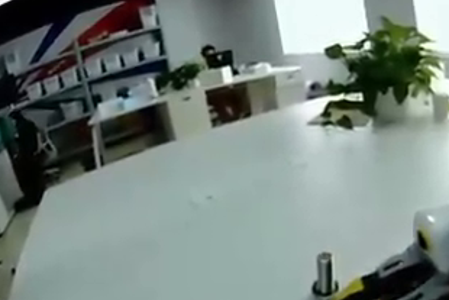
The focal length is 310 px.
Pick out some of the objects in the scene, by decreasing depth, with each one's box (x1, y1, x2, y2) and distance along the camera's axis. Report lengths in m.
1. green potted plant: [156, 61, 203, 91], 3.123 m
2. green potted plant: [323, 17, 442, 123], 0.807 m
3. metal bolt: [311, 252, 339, 300], 0.349 m

